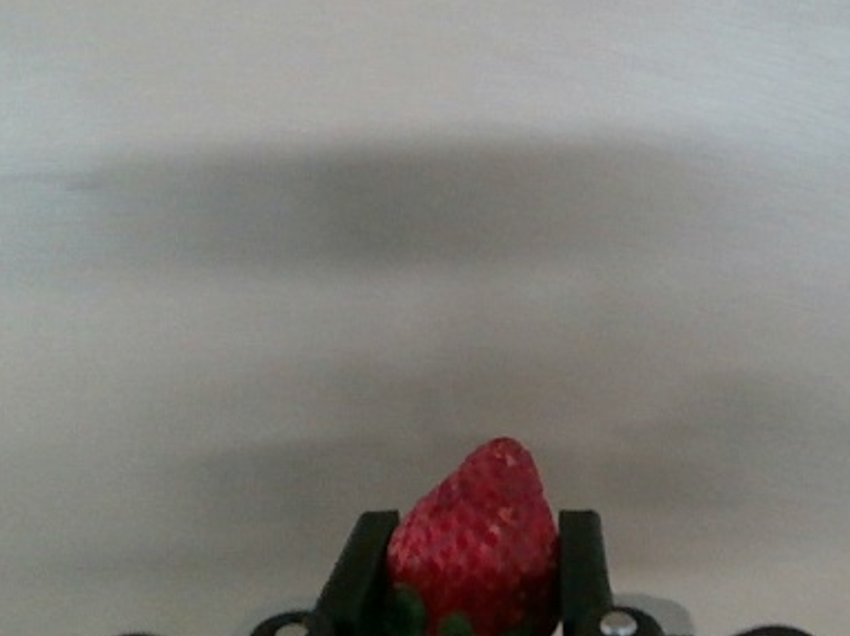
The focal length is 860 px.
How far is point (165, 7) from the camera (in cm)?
20.8
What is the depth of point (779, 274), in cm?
20.3
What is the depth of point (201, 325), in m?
0.22
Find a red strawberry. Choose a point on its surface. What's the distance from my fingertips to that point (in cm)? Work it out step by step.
Where the fingertips would meet: pixel (478, 559), depth ~ 16.4 cm
Red strawberry: pixel (472, 554), depth ~ 14.2 cm
Forward = object depth - fingertip depth = 14.2 - 16.4 = -2.2 cm
Right of the fingertips ~ 0.0 cm
Down from the fingertips ~ -0.9 cm
Total distance = sqrt(forward**2 + right**2 + down**2) = sqrt((-2.2)**2 + 0.0**2 + (-0.9)**2) = 2.4 cm
